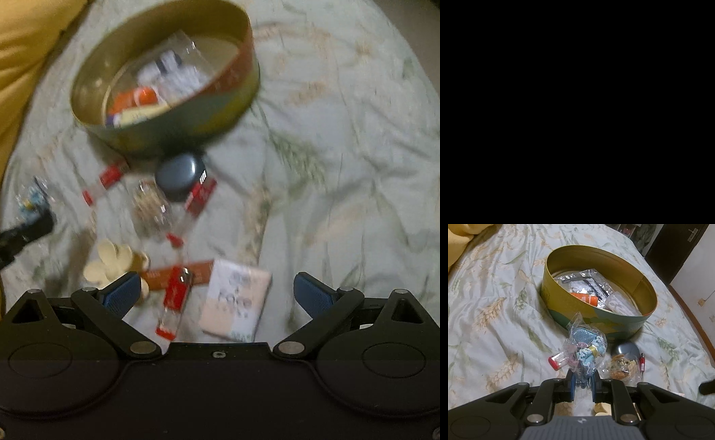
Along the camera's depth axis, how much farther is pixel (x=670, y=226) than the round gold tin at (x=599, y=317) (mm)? Around 1722 mm.
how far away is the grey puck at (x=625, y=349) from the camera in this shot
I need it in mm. Around 296 mm.
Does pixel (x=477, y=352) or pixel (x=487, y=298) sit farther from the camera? Pixel (x=487, y=298).
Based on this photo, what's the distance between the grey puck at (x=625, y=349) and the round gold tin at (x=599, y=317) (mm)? Around 86 mm.
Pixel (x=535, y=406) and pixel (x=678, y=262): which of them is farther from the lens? Pixel (x=678, y=262).
